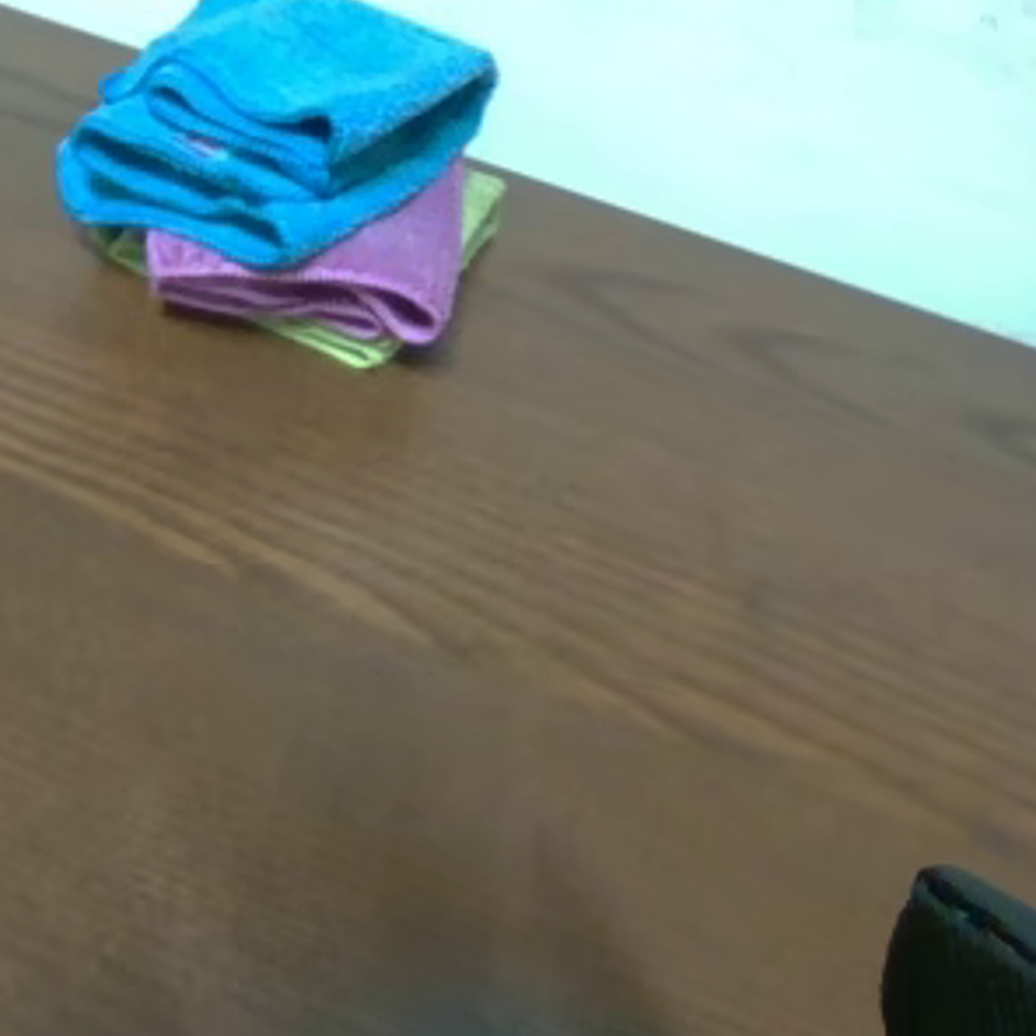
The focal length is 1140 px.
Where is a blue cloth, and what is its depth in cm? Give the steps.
Position in the image: (292, 113)
Edges: (121, 71), (417, 191)
Size in pixels = sqrt((417 - 121)**2 + (191 - 71)**2) = 319 px
True size ~ 11.4 cm
Depth = focal length * true size / size in pixels = 1140 * 11.4 / 319 = 40.7 cm
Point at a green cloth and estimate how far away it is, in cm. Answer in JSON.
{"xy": [362, 351], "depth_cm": 42.0}
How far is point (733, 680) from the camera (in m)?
0.344
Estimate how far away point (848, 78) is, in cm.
55.6
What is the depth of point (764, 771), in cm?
31.9
